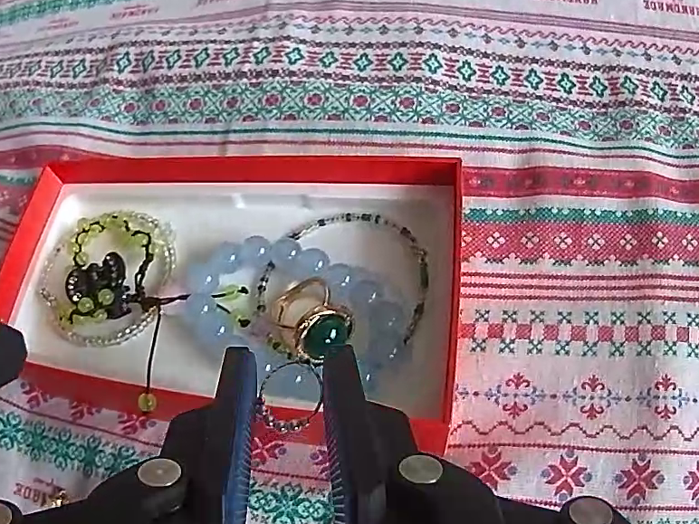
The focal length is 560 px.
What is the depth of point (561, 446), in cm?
17.2
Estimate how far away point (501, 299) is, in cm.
21.6
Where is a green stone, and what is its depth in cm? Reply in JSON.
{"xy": [331, 328], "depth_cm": 17.8}
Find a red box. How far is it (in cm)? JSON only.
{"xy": [196, 169], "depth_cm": 22.3}
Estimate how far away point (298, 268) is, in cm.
19.9
